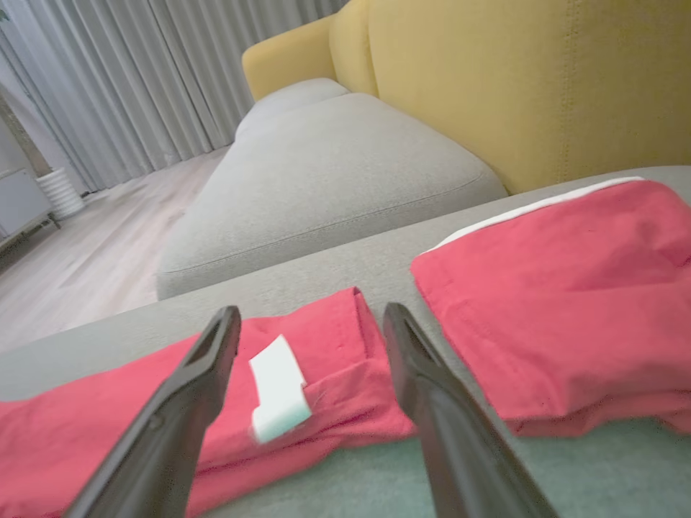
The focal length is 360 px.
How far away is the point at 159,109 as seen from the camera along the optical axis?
319.7 cm

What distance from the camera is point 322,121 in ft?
3.175

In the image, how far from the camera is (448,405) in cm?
7.2

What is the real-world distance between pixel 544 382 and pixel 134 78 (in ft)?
12.734

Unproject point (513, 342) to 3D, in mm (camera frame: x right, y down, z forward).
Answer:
(74, 37, 162)

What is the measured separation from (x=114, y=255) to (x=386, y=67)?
1.481 metres

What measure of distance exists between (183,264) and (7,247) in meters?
3.112

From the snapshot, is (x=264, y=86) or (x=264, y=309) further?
(x=264, y=86)

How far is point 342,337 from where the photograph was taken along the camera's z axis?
0.193 meters

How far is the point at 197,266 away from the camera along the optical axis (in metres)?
0.507

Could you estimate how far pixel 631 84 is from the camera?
41.8cm

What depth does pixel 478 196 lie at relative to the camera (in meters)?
0.515

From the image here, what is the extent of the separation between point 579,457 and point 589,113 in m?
0.429

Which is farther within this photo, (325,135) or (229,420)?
(325,135)

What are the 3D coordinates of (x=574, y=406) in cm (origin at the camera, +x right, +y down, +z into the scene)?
(8.7, 5.6, 13.8)

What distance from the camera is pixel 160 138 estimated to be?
3.311m

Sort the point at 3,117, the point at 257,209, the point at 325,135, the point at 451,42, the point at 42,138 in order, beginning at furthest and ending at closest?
the point at 42,138
the point at 3,117
the point at 325,135
the point at 451,42
the point at 257,209

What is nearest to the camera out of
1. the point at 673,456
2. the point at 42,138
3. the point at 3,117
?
the point at 673,456

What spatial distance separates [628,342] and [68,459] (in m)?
0.263

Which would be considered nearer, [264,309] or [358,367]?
[358,367]

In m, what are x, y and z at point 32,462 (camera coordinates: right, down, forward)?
(-0.172, 0.112, 0.165)

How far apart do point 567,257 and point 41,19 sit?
4.203 m

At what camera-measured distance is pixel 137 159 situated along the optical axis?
335.9 cm
